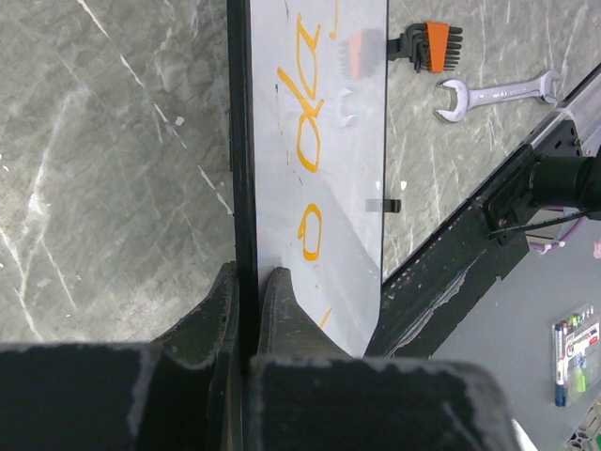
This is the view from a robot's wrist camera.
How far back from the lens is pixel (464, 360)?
528 millimeters

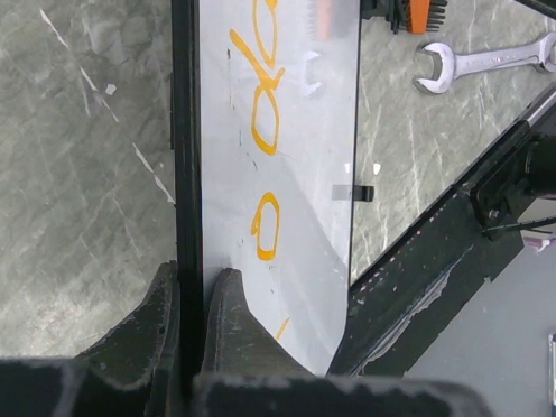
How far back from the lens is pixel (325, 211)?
265 millimeters

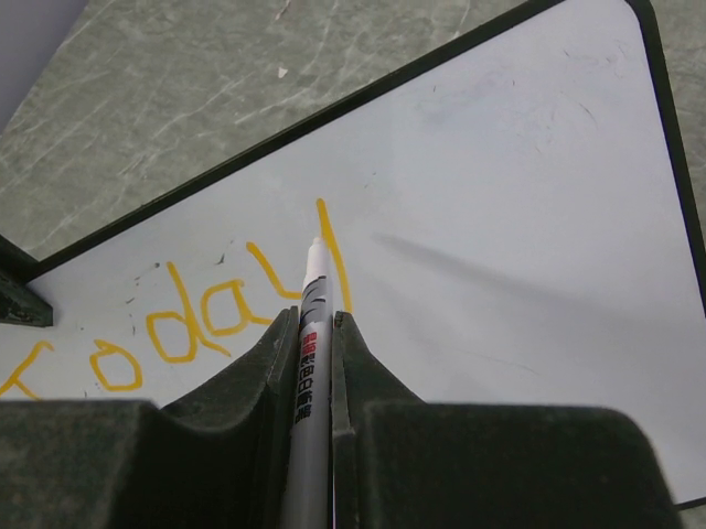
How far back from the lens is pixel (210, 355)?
251 millimeters

